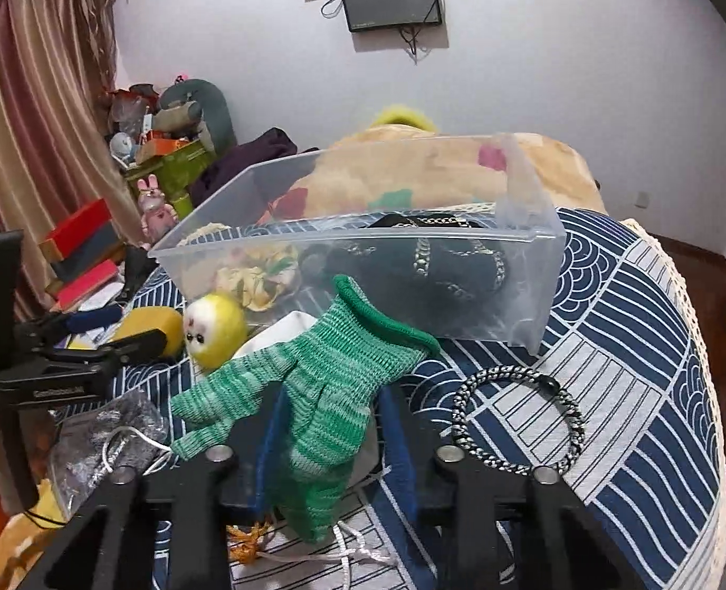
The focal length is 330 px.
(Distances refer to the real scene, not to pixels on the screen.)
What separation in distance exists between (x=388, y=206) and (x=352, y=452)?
253 mm

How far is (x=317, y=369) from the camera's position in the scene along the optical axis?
0.117 m

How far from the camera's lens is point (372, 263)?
0.503 feet

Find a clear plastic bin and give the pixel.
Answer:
[525, 259]

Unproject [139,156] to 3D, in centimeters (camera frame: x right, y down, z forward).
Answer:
(-108.3, -71.6, 123.5)

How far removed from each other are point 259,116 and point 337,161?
1.555m

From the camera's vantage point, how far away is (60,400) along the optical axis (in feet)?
0.402

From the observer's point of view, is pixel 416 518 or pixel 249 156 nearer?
pixel 416 518

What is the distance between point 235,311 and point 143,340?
69 mm

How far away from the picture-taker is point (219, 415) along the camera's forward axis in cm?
10.8

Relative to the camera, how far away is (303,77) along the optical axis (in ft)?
4.308

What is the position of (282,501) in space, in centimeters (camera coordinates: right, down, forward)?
(-2.8, 7.5, 9.9)

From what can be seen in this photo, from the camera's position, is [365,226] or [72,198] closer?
[365,226]

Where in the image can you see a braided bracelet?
[517, 423]

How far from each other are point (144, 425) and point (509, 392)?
22.1 centimetres

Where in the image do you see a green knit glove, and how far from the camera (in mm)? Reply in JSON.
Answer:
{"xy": [319, 381], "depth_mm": 114}

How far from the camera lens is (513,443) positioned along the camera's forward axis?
129mm

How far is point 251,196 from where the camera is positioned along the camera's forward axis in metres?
0.311

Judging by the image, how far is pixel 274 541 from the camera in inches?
4.36

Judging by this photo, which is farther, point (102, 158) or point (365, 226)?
point (102, 158)
